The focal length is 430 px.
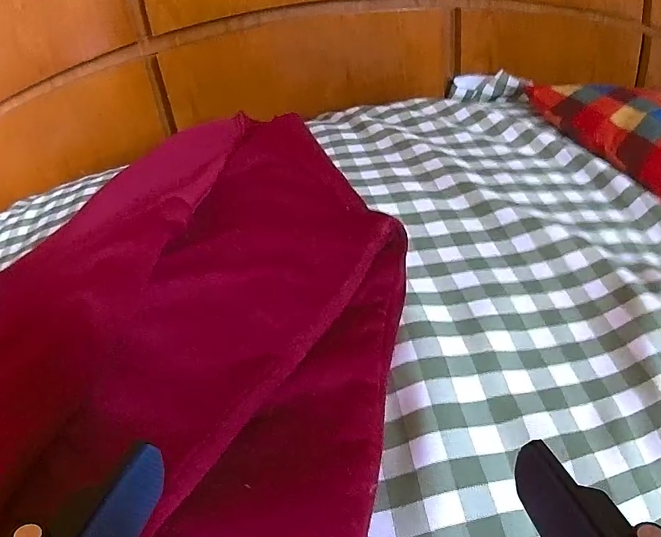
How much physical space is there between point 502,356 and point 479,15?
53.3 cm

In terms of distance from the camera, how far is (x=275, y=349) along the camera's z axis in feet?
0.693

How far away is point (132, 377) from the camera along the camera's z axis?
19.5 centimetres

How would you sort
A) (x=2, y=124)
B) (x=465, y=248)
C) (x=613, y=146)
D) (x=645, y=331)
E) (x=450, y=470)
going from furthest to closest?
(x=2, y=124) > (x=613, y=146) > (x=465, y=248) > (x=645, y=331) > (x=450, y=470)

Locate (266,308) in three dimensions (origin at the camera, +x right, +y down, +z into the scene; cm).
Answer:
(-3.4, 2.1, 23.2)

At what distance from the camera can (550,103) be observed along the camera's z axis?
463mm

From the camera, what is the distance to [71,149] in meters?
0.535

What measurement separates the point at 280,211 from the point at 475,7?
473 mm

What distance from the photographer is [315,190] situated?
1.070 ft

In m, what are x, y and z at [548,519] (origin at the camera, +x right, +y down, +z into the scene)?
(0.050, 0.056, 0.078)

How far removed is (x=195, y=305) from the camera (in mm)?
232

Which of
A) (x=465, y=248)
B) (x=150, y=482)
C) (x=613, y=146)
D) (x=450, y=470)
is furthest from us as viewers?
(x=613, y=146)

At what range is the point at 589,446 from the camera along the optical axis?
17.9cm

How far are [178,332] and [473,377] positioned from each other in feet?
0.521

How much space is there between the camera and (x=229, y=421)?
17.7 cm

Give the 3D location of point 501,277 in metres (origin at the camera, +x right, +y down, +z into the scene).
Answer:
(0.117, 0.004, 0.283)

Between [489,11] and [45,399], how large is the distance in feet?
2.220

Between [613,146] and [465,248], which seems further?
[613,146]

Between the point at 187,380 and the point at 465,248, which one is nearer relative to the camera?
the point at 187,380

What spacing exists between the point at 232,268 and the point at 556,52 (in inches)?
25.15

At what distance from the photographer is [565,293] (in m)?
0.265

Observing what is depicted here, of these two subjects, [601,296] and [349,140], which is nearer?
[601,296]

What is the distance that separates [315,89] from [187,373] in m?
0.478
